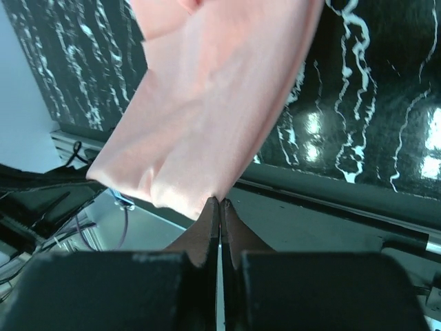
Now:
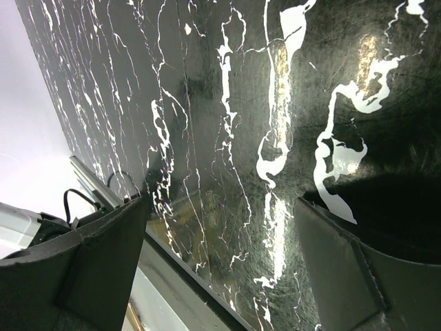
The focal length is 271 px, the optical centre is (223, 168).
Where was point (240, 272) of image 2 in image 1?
hidden
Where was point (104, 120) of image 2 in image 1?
[107, 43]
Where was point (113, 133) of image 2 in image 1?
[119, 51]
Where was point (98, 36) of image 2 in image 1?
out of view
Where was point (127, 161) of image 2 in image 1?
[135, 75]
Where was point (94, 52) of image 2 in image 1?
out of view
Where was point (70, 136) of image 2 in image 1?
[54, 99]
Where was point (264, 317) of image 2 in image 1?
[289, 141]
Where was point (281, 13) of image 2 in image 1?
out of view
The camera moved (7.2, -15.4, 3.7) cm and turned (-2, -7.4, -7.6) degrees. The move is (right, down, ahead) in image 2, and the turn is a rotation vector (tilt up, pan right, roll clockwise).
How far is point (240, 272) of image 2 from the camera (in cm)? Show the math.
Match in image 1: hidden, so can't triangulate
Estimated depth: about 23.3 cm
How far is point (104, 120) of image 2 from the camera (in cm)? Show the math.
Match in image 1: (107, 43)
Lens distortion: small
With the camera's turn undone = (107, 43) rotated by (2, 7.4, 7.6) degrees = (162, 25)
Parallax in y = 25 - 120 = -95 px
Pixels from centre = 25 - 168 = -143 px
Depth = (focal length * move down - pixels from centre * move ahead) / parallax = (271 * (-15.4) - (-143) * 3.7) / (-95) = (-4173.4 - (-529.1)) / (-95) = -3644.3 / (-95) = 38.4 cm
